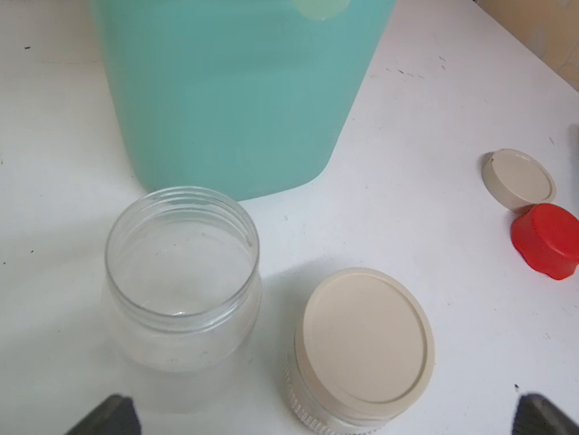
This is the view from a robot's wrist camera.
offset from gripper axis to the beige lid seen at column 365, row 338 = 22mm to the right; 77mm down
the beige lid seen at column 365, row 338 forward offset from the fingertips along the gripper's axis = 97mm
